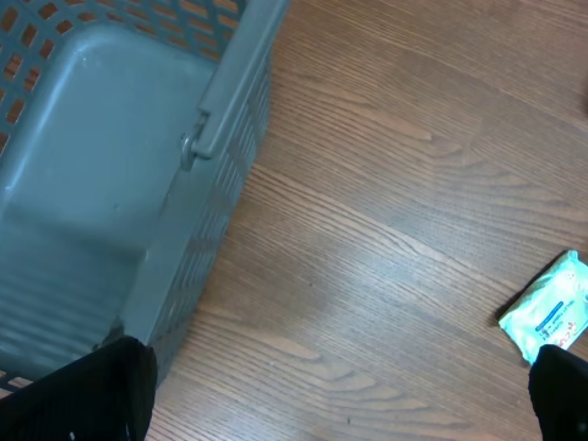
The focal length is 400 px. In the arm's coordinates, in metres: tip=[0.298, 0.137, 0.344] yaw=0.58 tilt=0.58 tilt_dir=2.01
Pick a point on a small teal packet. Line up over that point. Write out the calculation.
Small teal packet: pixel (554, 311)
Spot straight below the gripper: (310, 289)
Offset right in the image ≈ 0.268 m
Offset up in the image ≈ -0.022 m
Image right, in the arm's axes = (cos(yaw), sin(yaw)) = (cos(0.58), sin(0.58)) = (0.836, 0.548)
Image up, in the arm's axes = (-sin(yaw), cos(yaw)) = (-0.548, 0.836)
Move = offset right × image right + offset up × image up = 0.268 × (0.836, 0.548) + (-0.022) × (-0.548, 0.836) = (0.236, 0.128) m
Target = tip + move = (0.298, 0.137) + (0.236, 0.128) = (0.534, 0.265) m
Length of the move = √(0.236² + 0.128²) = 0.268 m
Lined up before the move (within 0.02 m)? 0.268 ≥ 0.02, so no
